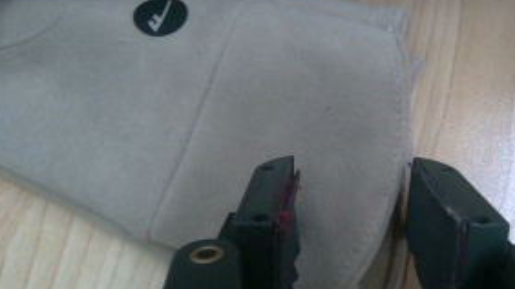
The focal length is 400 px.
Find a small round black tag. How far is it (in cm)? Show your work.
Position in the image: (161, 13)
Endpoints: (134, 20), (186, 14)
Apparent size = √((186 − 134)² + (20 − 14)²) = 52 px
True size ≈ 1.8 cm
Distance = focal length × true size ÷ apparent size = 400 × 1.8 ÷ 52 = 13.8 cm
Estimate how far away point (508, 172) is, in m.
0.12
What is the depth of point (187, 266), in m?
0.06
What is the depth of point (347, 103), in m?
0.10
